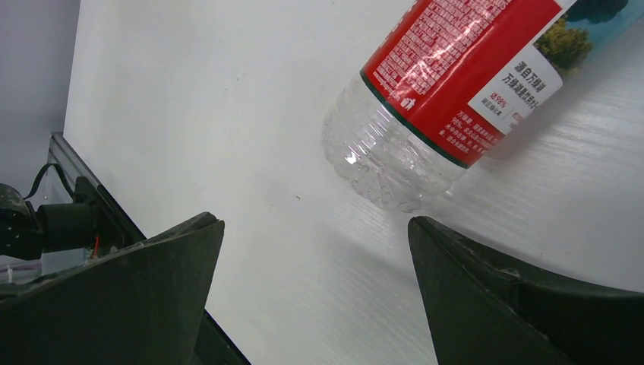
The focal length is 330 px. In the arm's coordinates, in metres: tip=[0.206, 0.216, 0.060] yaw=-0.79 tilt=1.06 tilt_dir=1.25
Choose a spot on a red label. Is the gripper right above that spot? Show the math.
Red label: at (455, 41)
Where the gripper would land: (373, 214)
Offset right in the image ≈ 0.065 m
Offset up in the image ≈ 0.063 m
Image right, in the arm's axes = (cos(yaw), sin(yaw)) = (cos(-0.79), sin(-0.79)) = (0.704, -0.710)
Image up, in the arm's axes = (-sin(yaw), cos(yaw)) = (0.710, 0.704)
Move = offset right × image right + offset up × image up = 0.065 × (0.704, -0.710) + 0.063 × (0.710, 0.704) = (0.090, -0.002) m
Target = tip + move = (0.206, 0.216) + (0.090, -0.002) = (0.296, 0.214) m
Length of the move = √(0.090² + (-0.002)²) = 0.090 m
Lined up (within 0.02 m)? 0.090 ≥ 0.02, so no
